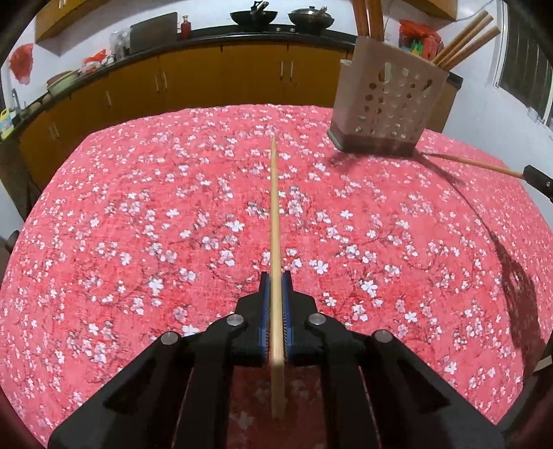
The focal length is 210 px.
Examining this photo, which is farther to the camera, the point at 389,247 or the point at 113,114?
the point at 113,114

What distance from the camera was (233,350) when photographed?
0.066 meters

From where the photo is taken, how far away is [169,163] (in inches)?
8.32

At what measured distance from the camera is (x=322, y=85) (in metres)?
1.146

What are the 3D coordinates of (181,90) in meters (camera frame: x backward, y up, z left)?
(-1.026, 0.819, 0.579)

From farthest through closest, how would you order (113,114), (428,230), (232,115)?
(113,114) > (232,115) > (428,230)

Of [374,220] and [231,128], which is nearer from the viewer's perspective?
[374,220]

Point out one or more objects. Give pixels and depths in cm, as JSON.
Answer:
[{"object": "holder", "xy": [386, 110], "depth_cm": 20.0}]

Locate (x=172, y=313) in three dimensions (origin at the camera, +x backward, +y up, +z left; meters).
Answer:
(-0.115, -0.056, 0.065)

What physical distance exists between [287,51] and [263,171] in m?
1.216

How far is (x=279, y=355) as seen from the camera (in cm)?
7.9

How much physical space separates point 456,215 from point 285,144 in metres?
0.228

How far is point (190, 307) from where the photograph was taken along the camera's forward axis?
0.119 meters

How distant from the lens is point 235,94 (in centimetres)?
112.6

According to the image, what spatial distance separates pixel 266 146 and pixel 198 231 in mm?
135

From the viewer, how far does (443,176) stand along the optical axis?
0.238 metres

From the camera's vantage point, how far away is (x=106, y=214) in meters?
0.160

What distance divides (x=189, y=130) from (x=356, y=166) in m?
0.226
